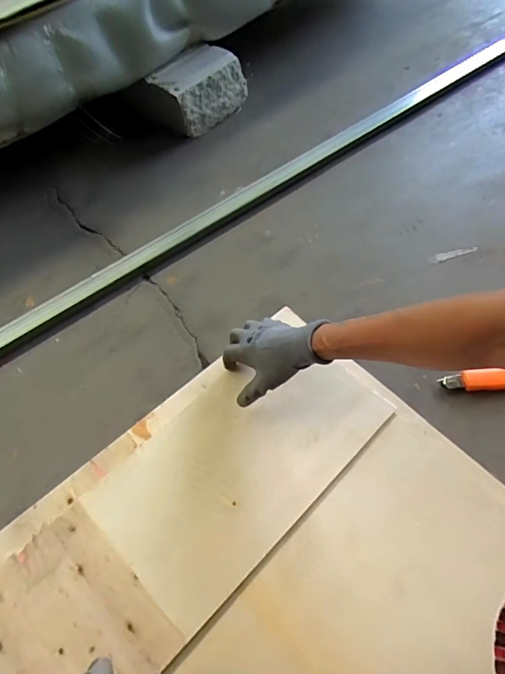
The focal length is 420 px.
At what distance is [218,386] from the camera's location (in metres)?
0.620

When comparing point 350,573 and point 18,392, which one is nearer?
point 350,573

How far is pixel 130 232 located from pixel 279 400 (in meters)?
0.531

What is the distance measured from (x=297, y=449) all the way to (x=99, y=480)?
10.59 inches

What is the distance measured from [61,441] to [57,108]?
0.669m

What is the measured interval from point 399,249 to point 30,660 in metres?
0.797

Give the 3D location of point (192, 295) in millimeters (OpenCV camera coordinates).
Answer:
(-106, -74, 737)

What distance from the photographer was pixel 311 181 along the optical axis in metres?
0.881

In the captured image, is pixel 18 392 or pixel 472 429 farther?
pixel 18 392

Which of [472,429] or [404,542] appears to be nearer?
[404,542]

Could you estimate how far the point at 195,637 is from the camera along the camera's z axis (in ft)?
1.506

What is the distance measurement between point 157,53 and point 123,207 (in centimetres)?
34.9

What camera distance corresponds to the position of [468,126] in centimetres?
99.4

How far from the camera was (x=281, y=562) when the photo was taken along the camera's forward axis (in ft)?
1.620

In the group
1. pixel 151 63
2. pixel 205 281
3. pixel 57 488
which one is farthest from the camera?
pixel 151 63

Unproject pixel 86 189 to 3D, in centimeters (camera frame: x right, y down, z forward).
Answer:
(-37.3, -33.2, 94.0)

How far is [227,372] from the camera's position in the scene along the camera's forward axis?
24.75 inches

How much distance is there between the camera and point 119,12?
823 mm

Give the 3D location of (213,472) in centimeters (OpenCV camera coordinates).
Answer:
(-5.2, 17.9, 55.3)

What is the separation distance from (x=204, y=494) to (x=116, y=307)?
0.366m

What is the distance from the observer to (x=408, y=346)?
0.421 m

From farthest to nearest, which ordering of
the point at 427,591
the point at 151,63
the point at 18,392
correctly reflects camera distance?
the point at 151,63 > the point at 18,392 > the point at 427,591

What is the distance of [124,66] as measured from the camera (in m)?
0.911
